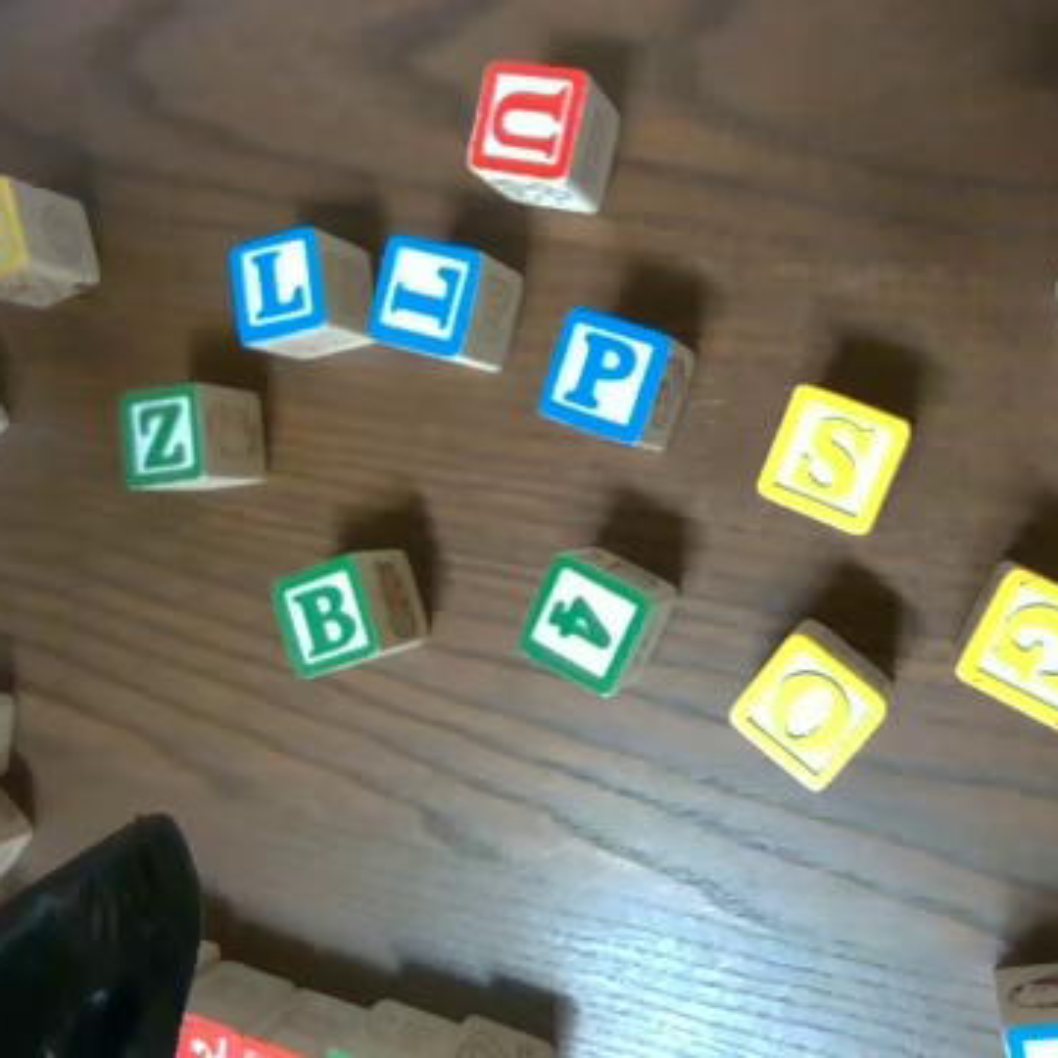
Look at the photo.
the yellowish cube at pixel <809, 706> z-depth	23.7 centimetres
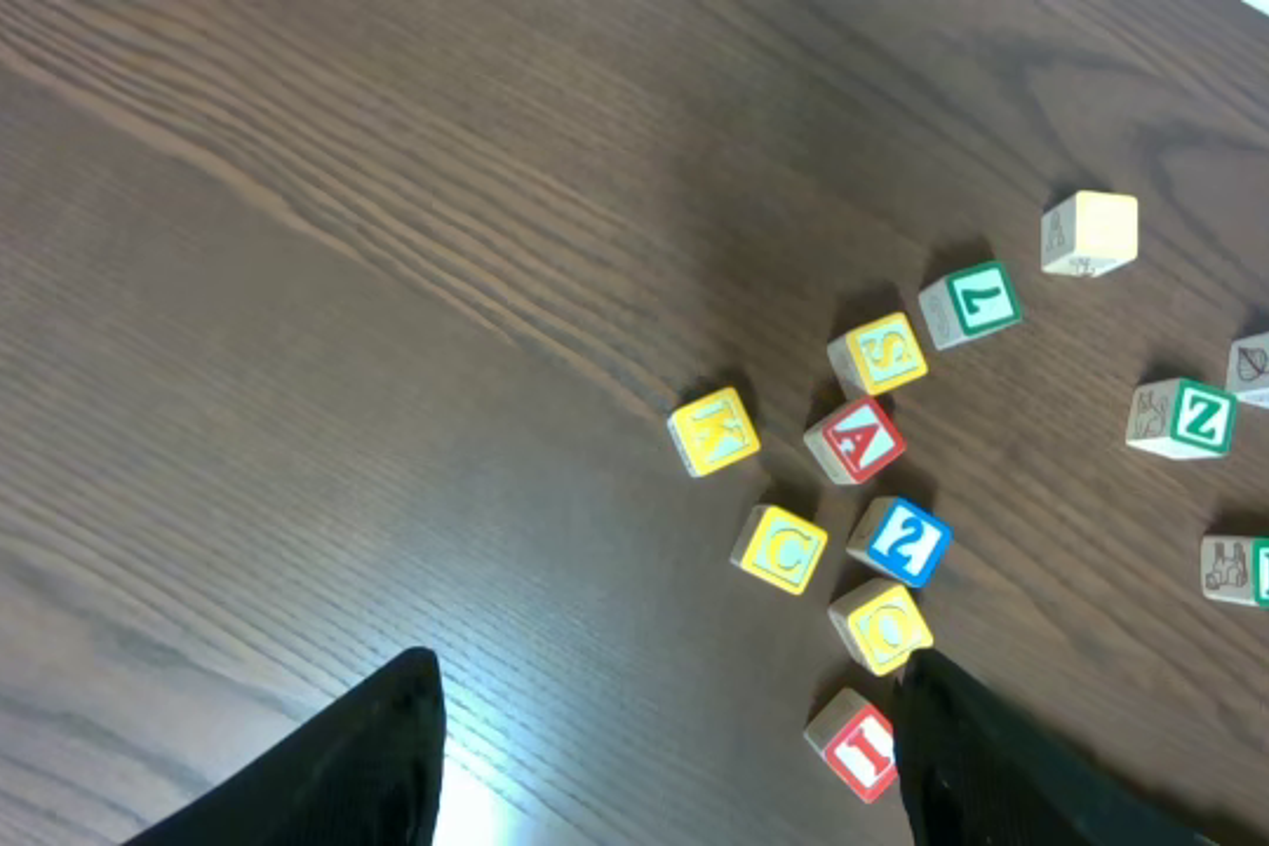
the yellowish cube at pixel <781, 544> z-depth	32.7 centimetres
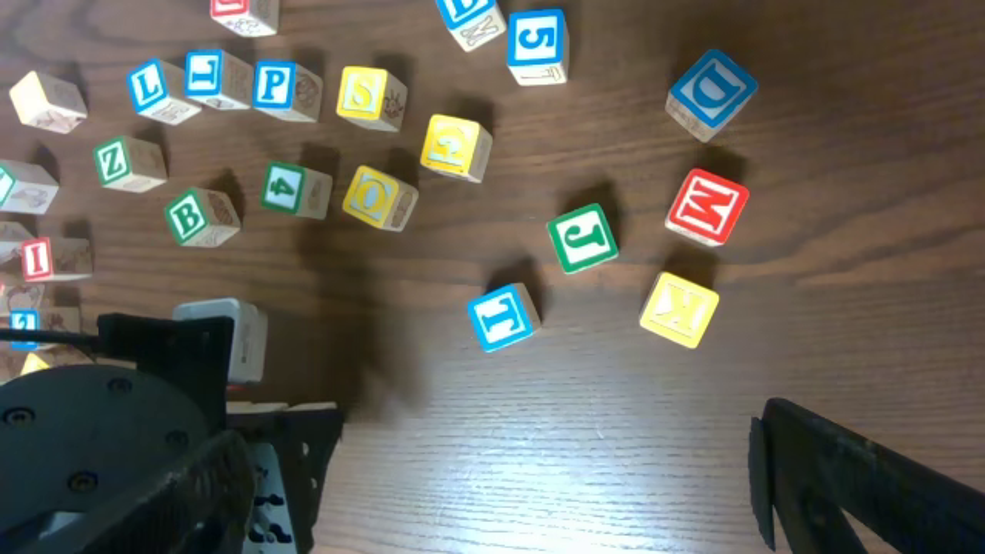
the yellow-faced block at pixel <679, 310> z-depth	25.0 centimetres
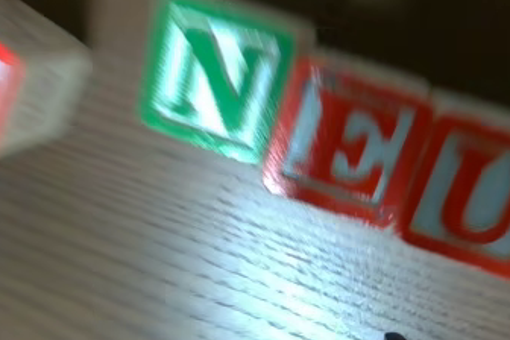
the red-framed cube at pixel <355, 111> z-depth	10.0 centimetres
